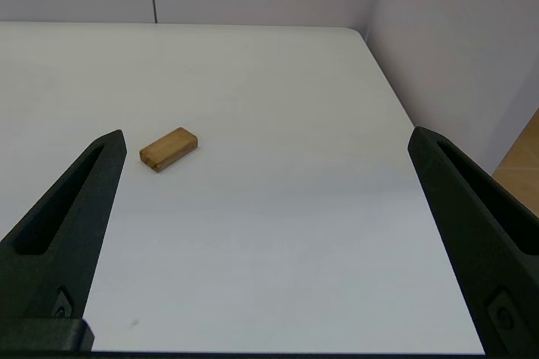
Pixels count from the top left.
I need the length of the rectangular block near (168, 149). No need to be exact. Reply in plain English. The overall length of the rectangular block near (168, 149) works out to 6 centimeters.
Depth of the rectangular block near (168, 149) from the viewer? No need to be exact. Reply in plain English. The camera sees the rectangular block near (168, 149) at a depth of 39 centimeters.
